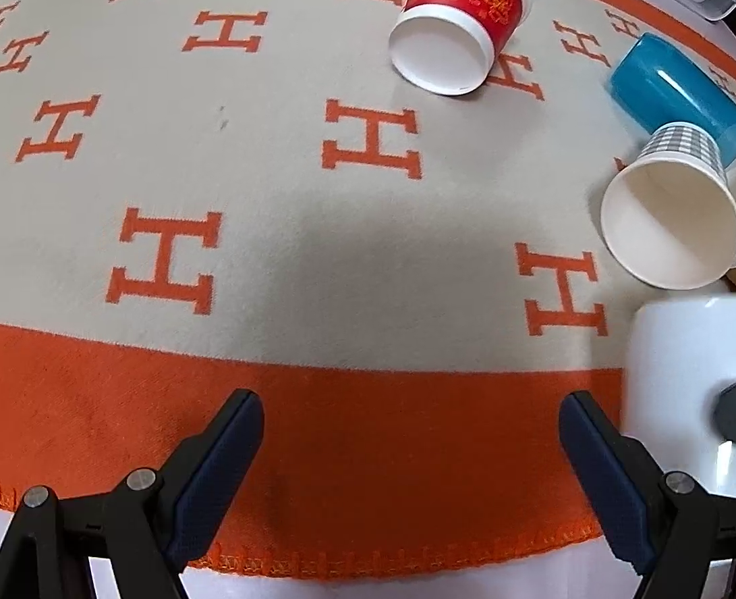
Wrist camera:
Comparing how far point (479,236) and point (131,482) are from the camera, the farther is point (479,236).
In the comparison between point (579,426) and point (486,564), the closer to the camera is point (579,426).
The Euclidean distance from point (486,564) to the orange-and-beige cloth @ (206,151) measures 207 millimetres.
